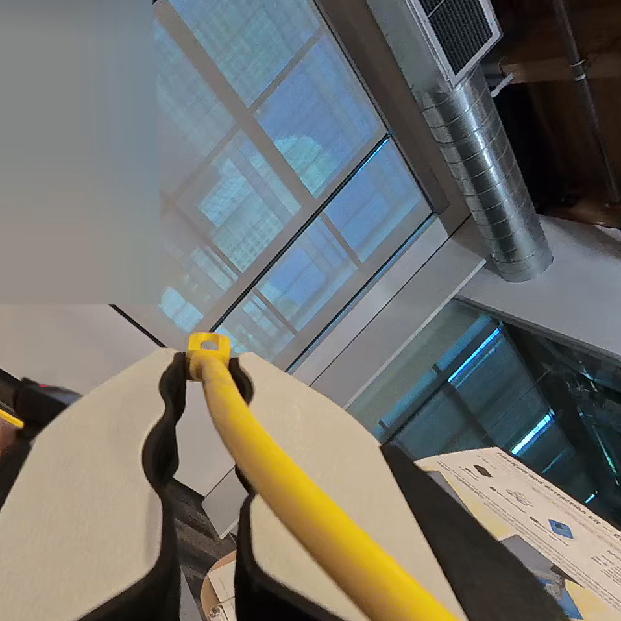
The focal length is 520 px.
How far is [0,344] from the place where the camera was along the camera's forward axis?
271.0 cm

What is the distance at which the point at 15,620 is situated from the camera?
55mm

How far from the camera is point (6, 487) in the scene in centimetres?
7.5

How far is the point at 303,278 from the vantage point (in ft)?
12.499

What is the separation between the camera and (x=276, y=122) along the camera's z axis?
3352 millimetres

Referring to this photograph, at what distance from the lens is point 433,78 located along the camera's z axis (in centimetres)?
280.1

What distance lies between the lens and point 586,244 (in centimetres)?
371.6

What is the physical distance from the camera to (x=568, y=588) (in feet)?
1.653
